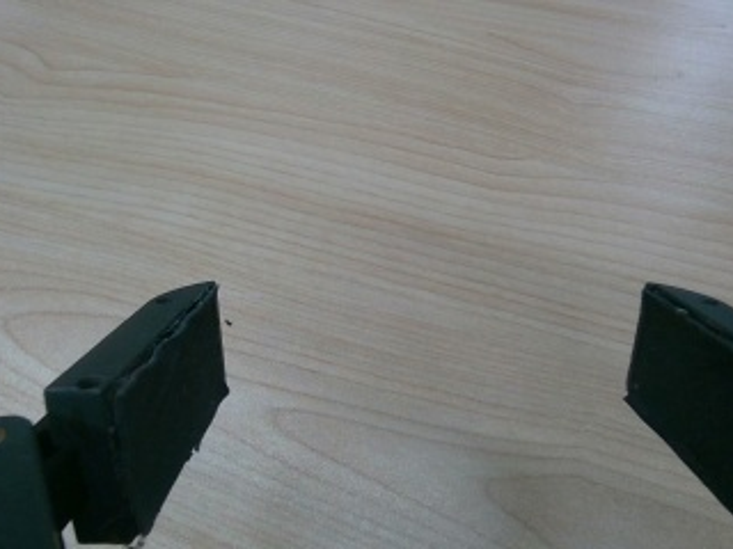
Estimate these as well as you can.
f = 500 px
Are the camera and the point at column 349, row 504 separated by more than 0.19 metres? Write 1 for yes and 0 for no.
0
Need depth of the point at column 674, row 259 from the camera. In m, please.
About 0.167 metres from the camera.
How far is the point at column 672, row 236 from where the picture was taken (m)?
Estimated at 0.174 metres.
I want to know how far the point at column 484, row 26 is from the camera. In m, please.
Its depth is about 0.261 metres.
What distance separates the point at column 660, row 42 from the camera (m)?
I'd say 0.254 metres.
